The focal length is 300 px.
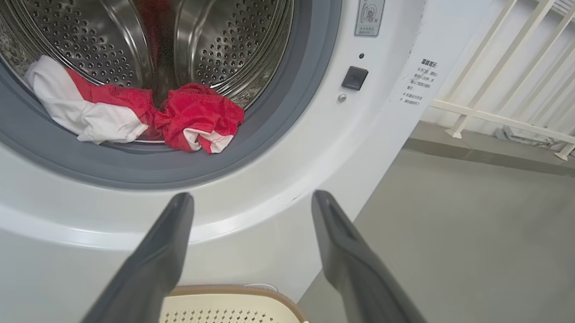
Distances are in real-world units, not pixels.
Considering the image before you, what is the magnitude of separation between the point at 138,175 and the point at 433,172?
55.46 inches

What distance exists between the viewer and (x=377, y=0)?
0.28 meters

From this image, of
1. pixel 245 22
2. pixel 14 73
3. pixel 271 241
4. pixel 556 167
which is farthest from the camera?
pixel 556 167

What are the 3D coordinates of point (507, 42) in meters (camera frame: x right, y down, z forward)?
(0.996, -0.540, 1.461)

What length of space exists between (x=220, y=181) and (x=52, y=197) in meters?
0.18

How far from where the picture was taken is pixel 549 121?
185.7 centimetres

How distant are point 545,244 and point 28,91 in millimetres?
1651

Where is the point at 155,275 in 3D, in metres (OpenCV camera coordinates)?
(-0.032, 0.028, 0.069)

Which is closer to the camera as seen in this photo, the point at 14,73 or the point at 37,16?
the point at 14,73

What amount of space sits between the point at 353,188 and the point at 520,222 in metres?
1.29

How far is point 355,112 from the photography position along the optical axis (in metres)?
0.35

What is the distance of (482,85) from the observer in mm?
1564

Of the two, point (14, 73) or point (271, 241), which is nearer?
point (14, 73)

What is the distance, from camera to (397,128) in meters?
0.36

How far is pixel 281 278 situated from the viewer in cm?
48.4

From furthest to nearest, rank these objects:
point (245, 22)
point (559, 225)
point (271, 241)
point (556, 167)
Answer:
1. point (556, 167)
2. point (559, 225)
3. point (245, 22)
4. point (271, 241)

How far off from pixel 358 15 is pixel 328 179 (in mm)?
179

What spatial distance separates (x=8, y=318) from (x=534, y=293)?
130.7cm

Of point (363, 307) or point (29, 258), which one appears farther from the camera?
point (29, 258)

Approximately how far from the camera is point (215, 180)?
0.35 m

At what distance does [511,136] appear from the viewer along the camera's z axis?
1884mm

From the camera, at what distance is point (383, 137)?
0.36 meters

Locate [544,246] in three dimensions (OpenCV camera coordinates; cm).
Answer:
(99.6, 33.2, 122.5)
